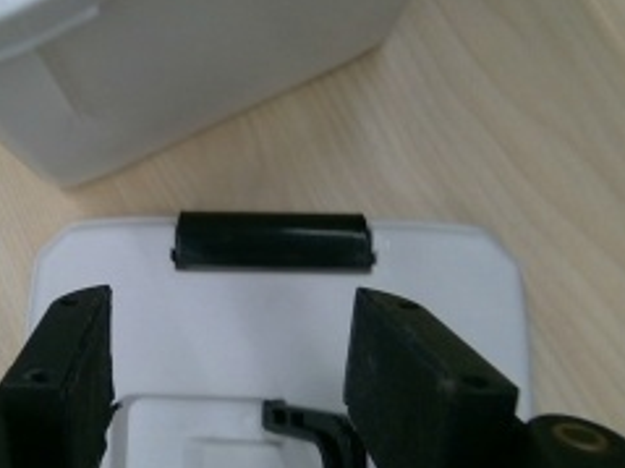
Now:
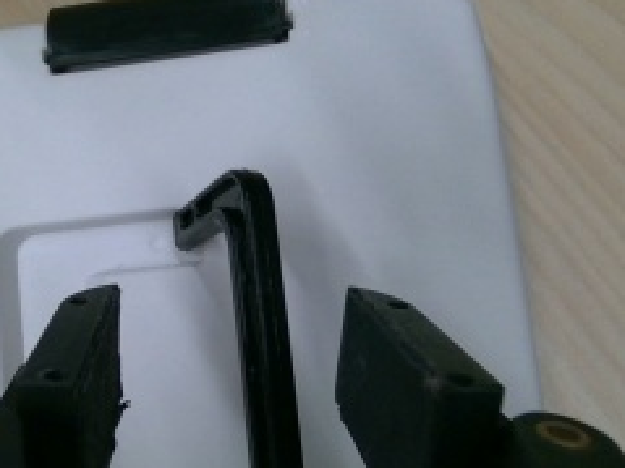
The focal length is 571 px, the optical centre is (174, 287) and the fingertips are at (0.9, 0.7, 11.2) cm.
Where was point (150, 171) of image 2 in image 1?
[248, 363]
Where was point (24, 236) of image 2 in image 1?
[135, 399]
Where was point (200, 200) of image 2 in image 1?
[293, 412]
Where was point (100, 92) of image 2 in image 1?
[216, 291]
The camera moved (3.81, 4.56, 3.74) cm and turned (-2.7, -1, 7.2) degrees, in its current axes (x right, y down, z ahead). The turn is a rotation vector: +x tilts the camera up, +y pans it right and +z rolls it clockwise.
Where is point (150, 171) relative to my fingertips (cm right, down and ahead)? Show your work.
Match in image 1: (248, 363)
Lens distortion: small
Corrected for the turn = (248, 363) rotated by (2.7, 1, -7.2) degrees = (265, 326)
Parallax in y = 326 - 171 = 155 px
Pixels from centre = 326 - 287 = 39 px
Depth = (focal length * move down - pixels from centre * move ahead) / parallax = (571 * 4.56 - 39 * 3.74) / 155 = (2603.76 - 145.86) / 155 = 2457.9 / 155 = 15.9 cm
Right of the camera = (x - centre x) * depth / focal length = (150 - 174) * 15.9 / 571 = -0.7 cm
Down from the camera = (y - centre y) * depth / focal length = (171 - 287) * 15.9 / 571 = -3.2 cm
Offset = (right, down, depth) - fingertips = (-0.7, -3.2, 15.9) - (0.9, 0.7, 11.2) = (-1.6, -3.9, 4.7) cm
Between the fingers? no
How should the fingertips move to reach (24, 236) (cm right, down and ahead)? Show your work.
Match in image 1: (135, 399)
Lens distortion: small
Corrected for the turn = (135, 399) rotated by (2.7, 1, -7.2) degrees = (158, 375)
Parallax in y = 375 - 236 = 139 px
Pixels from centre = 375 - 287 = 88 px
Depth = (focal length * move down - pixels from centre * move ahead) / parallax = (571 * 4.56 - 88 * 3.74) / 139 = (2603.76 - 329.12) / 139 = 2274.64 / 139 = 16.4 cm
Right of the camera = (x - centre x) * depth / focal length = (24 - 174) * 16.4 / 571 = -4.3 cm
Down from the camera = (y - centre y) * depth / focal length = (236 - 287) * 16.4 / 571 = -1.5 cm
Offset = (right, down, depth) - fingertips = (-4.3, -1.5, 16.4) - (0.9, 0.7, 11.2) = (-5.2, -2.2, 5.2) cm
Between the fingers? no
